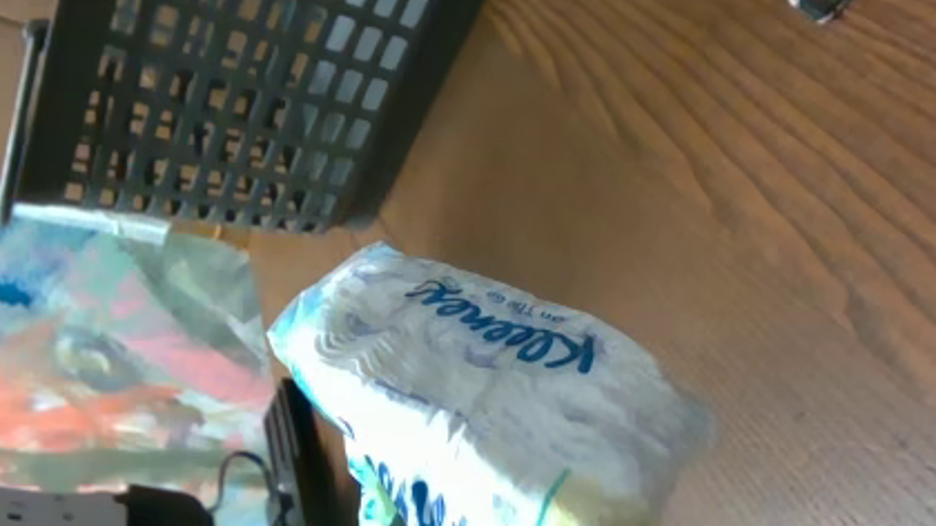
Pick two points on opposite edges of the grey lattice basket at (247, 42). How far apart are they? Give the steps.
Physical size ≈ 27.4 cm
Edge pixels: (53, 27), (451, 58)
Size in pixels = √((451 - 53)² + (58 - 27)²) = 399 px
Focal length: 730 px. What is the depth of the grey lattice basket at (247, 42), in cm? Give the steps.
Depth = focal length × physical size / size in pixels = 730 × 27.4 / 399 = 50.1 cm
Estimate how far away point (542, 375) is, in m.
0.083
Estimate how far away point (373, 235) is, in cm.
64.4
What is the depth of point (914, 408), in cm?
23.9
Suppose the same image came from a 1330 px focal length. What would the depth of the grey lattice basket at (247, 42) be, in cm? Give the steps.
Depth = focal length × physical size / size in pixels = 1330 × 27.4 / 399 = 91.3 cm
